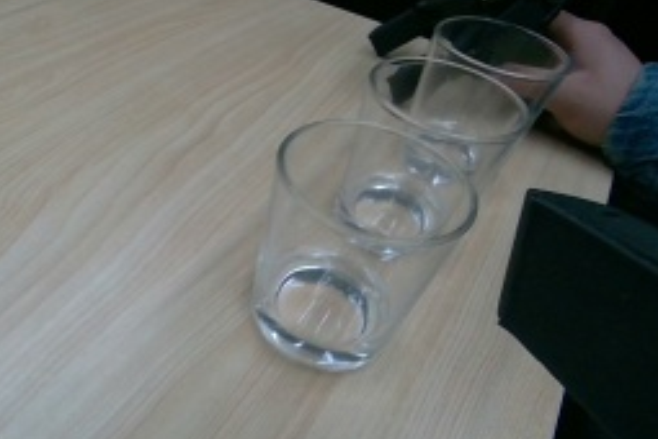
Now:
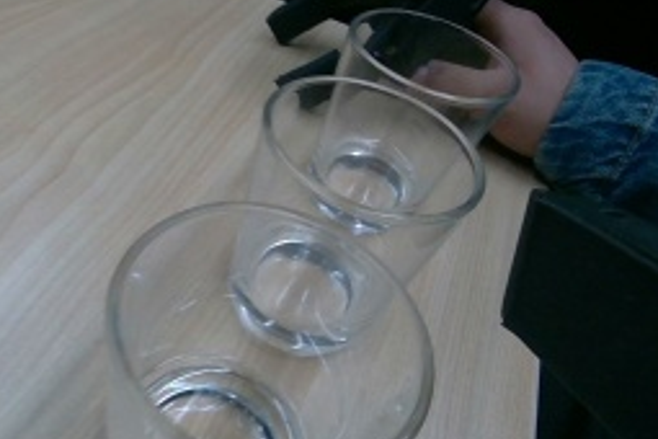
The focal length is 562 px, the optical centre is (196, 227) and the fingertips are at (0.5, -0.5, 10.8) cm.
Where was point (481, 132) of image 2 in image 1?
[541, 107]
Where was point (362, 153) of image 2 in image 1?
[442, 133]
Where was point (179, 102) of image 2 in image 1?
[296, 93]
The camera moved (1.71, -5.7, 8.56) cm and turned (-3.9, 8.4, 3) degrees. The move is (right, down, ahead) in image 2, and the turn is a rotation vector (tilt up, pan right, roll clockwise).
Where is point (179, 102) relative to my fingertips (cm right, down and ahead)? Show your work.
Same point in image 1: (296, 93)
Lens distortion: small
Corrected for the turn = (296, 93) rotated by (3.9, -8.4, -3) degrees = (206, 51)
Disparity in y = 51 - 102 = -51 px
Pixels from centre = 51 - 227 = -176 px
Depth = (focal length × move down - pixels from centre × move ahead) / disparity = (562 × (-5.7) - (-176) × 8.56) / (-51) = (-3203.4 - (-1506.56)) / (-51) = -1696.84 / (-51) = 33.3 cm
Right of the camera = (x - centre x) × depth / focal length = (179 - 196) × 33.3 / 562 = -1.0 cm
Down from the camera = (y - centre y) × depth / focal length = (102 - 227) × 33.3 / 562 = -7.4 cm
Offset = (right, down, depth) - fingertips = (-1.0, -7.4, 33.3) - (0.5, -0.5, 10.8) = (-1.5, -6.9, 22.5) cm
If I closed now, would that point be between the fingertips? no
